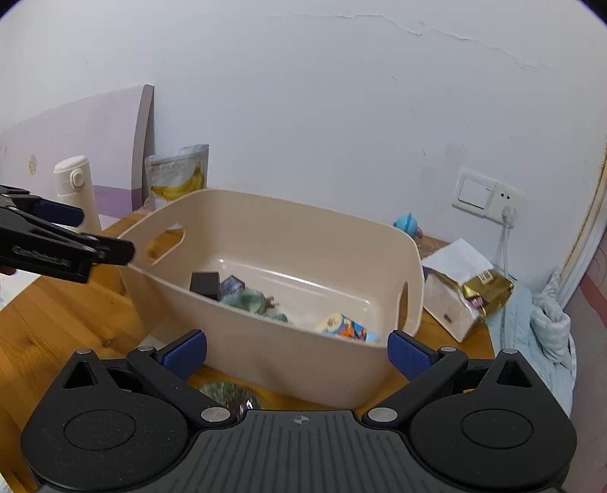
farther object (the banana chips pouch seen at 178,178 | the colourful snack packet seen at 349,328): The banana chips pouch.
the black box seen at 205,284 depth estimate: 30 cm.
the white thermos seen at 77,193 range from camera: 31 cm.
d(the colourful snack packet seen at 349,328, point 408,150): 42 cm.
